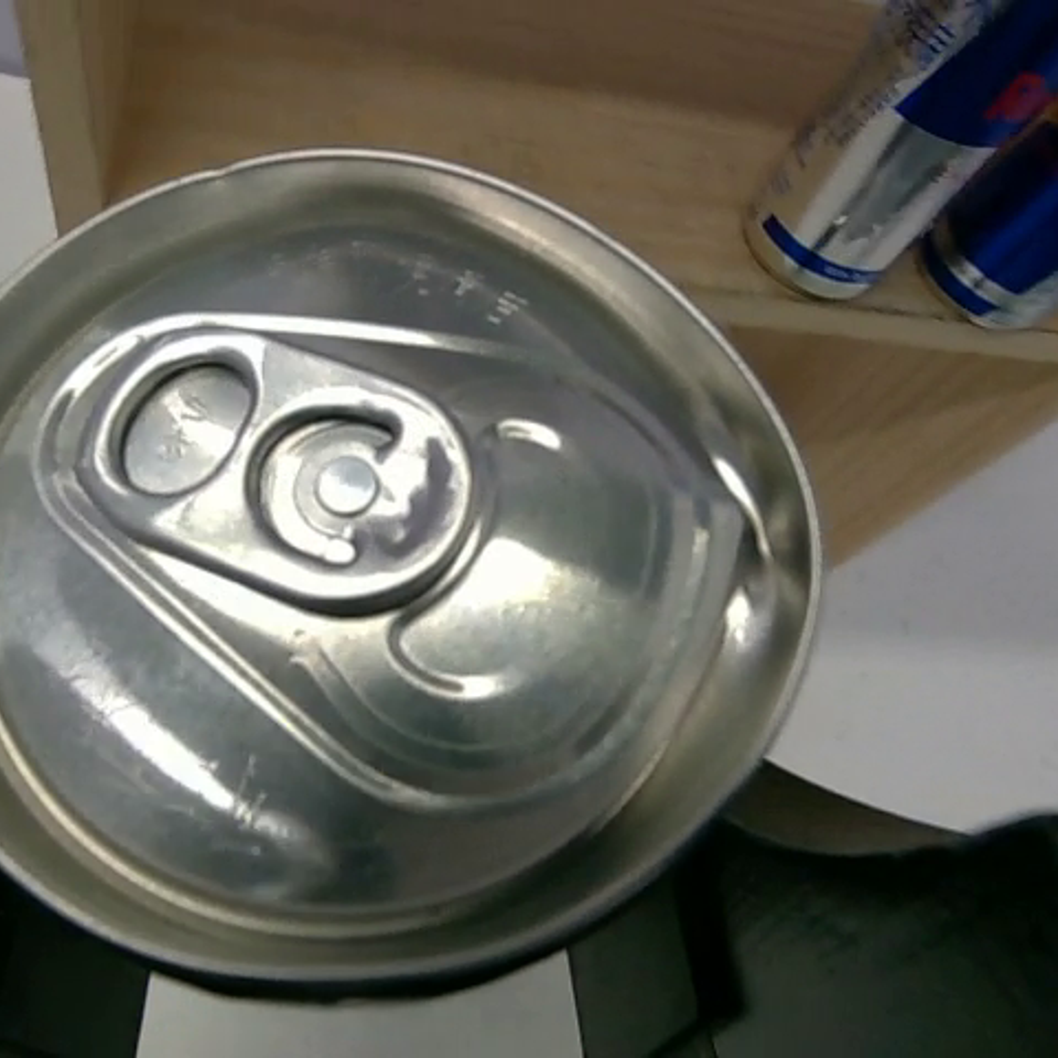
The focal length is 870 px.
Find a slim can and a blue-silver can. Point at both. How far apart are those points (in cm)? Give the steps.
Slim can: pixel (951, 78), depth ~ 22.7 cm
Blue-silver can: pixel (1023, 236), depth ~ 27.9 cm
Gap across the image ~ 6.2 cm
Depth gap = 27.9 - 22.7 = 5.2 cm
Total distance = sqrt(gap across the image**2 + depth gap**2) = sqrt(6.2**2 + 5.2**2) = 8.1 cm
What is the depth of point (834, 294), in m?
0.290
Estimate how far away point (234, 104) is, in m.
0.277
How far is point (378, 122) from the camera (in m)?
0.288
